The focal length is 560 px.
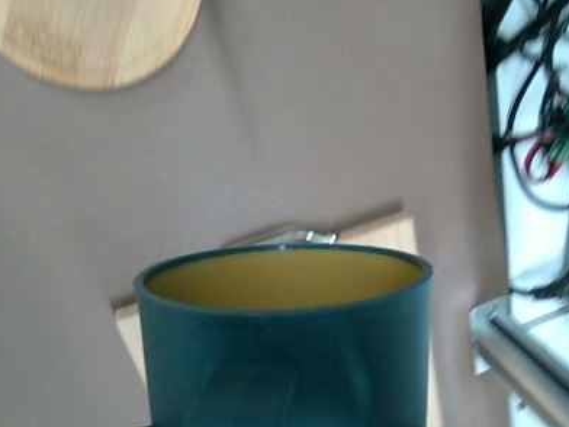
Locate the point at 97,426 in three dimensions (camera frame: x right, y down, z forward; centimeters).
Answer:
(-15.2, 17.4, 45.6)

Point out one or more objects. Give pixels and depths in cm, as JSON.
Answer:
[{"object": "cup", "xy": [283, 414], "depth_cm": 10.8}]

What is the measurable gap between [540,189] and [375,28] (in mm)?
220

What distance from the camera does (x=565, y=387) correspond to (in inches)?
16.72

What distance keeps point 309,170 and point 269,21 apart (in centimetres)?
10.8

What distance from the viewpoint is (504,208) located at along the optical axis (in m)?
0.493

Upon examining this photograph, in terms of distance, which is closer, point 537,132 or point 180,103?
point 180,103

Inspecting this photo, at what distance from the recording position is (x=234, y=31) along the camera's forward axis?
1.247ft

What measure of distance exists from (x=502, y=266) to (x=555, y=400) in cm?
13.1

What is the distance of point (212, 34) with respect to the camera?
1.238ft

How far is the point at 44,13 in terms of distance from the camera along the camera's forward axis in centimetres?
34.2

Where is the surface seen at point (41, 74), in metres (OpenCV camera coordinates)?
(-0.144, -0.082, 0.351)

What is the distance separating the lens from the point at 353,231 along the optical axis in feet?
1.462

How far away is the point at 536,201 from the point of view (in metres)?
0.500

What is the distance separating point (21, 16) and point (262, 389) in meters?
0.308

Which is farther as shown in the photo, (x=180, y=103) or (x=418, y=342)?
(x=180, y=103)

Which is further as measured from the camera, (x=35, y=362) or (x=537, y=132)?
(x=537, y=132)

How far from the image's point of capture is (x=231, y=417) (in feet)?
0.353
